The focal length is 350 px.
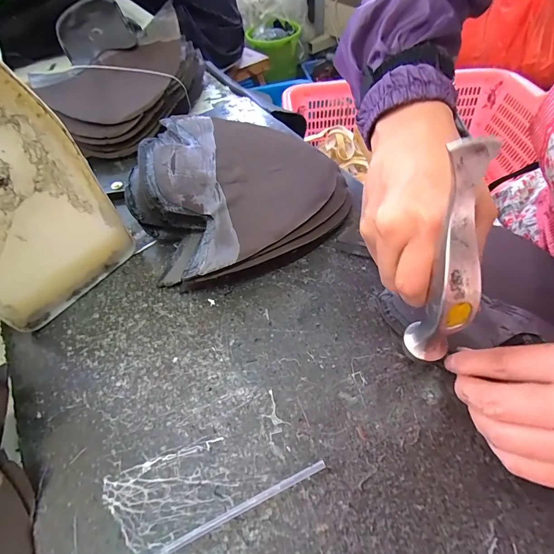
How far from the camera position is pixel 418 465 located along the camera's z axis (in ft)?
0.684

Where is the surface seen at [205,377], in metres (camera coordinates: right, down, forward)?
(-0.050, 0.069, 0.248)

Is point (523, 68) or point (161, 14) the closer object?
point (161, 14)

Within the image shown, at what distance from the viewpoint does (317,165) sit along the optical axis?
344 mm

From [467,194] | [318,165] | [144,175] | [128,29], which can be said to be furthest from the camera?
[128,29]

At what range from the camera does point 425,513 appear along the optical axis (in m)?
0.196

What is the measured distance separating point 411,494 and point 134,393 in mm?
182

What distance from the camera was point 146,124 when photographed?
1.313ft

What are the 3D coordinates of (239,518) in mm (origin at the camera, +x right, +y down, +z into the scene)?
(-21, 132, 199)

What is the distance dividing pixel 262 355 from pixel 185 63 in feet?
1.324

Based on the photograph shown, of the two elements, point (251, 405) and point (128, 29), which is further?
point (128, 29)

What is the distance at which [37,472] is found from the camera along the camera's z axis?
22.1 cm

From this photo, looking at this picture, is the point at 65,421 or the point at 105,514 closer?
the point at 105,514

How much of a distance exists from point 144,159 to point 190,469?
23.8cm

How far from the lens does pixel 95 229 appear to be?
286mm

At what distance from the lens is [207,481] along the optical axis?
0.212m

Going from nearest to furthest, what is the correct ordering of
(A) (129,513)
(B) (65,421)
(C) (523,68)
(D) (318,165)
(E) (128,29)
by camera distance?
1. (A) (129,513)
2. (B) (65,421)
3. (D) (318,165)
4. (E) (128,29)
5. (C) (523,68)

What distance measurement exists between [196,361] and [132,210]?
0.478 ft

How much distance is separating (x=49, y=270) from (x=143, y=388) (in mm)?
122

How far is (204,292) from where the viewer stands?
0.291m

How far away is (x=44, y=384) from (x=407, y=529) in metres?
0.249

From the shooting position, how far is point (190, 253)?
306 millimetres

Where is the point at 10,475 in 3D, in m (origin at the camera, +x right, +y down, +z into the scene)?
(-0.154, 0.114, 0.207)
